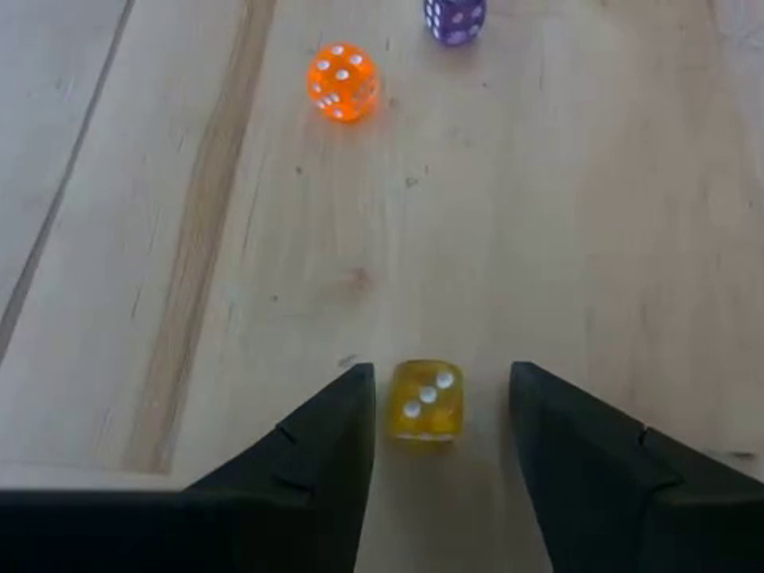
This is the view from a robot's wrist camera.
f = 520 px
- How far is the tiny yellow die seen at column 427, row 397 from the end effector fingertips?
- 0.3 inches, roughly.
